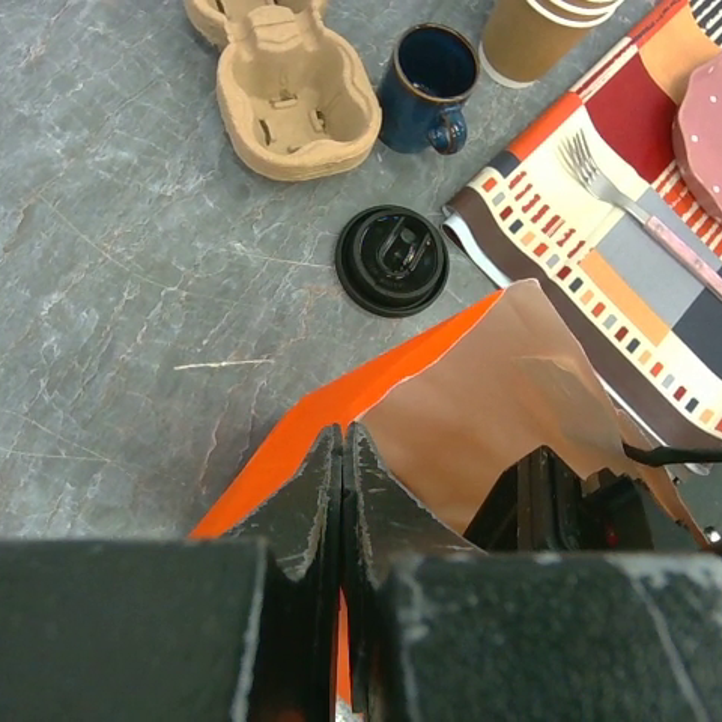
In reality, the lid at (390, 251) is 0.085 m wide.
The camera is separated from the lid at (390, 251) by 0.444 m.
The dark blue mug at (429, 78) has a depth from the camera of 0.449 m.
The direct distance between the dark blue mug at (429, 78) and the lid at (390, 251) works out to 0.137 m.
